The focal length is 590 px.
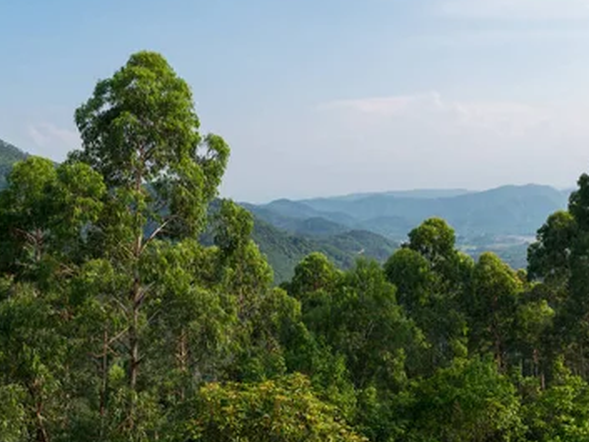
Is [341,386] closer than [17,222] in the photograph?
No

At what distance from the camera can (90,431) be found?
37.5ft

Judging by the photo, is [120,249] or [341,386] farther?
[341,386]

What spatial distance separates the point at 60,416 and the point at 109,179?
4820 millimetres

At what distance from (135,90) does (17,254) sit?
3.90 m

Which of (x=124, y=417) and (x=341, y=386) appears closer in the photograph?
(x=124, y=417)

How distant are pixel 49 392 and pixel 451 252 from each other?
60.0ft

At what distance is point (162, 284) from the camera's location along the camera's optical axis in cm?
1151

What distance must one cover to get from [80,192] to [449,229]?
17.4 m

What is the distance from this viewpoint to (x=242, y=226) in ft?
57.4

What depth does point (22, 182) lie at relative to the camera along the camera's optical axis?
11.4 meters

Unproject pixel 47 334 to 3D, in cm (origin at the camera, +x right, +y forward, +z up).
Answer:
(-437, 1095, -200)

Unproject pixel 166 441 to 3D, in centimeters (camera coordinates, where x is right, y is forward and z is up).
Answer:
(-236, 1140, -407)

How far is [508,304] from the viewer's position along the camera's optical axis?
84.9ft

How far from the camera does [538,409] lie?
1196 centimetres

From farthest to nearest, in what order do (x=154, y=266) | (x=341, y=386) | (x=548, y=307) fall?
(x=548, y=307) → (x=341, y=386) → (x=154, y=266)

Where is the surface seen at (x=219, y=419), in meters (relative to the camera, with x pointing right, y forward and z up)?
(-1.27, 10.42, -3.38)

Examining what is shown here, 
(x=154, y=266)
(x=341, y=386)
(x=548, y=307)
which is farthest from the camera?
(x=548, y=307)

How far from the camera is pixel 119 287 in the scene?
11355mm

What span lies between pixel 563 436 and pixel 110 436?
827 centimetres

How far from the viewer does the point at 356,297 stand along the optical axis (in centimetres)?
1867

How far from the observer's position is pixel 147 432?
39.1 feet

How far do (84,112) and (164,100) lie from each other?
62.9 inches
